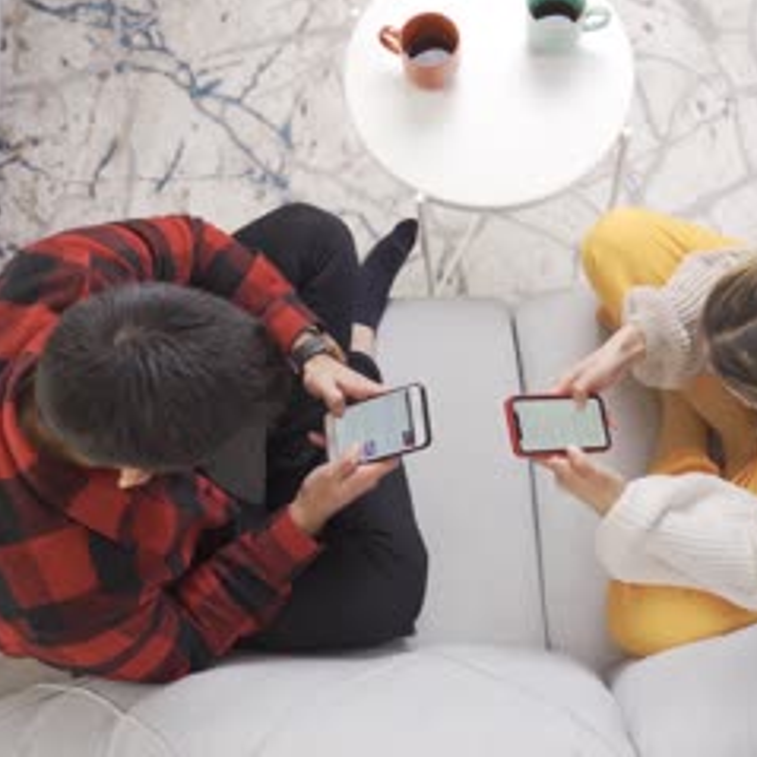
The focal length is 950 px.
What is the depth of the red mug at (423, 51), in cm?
137.2
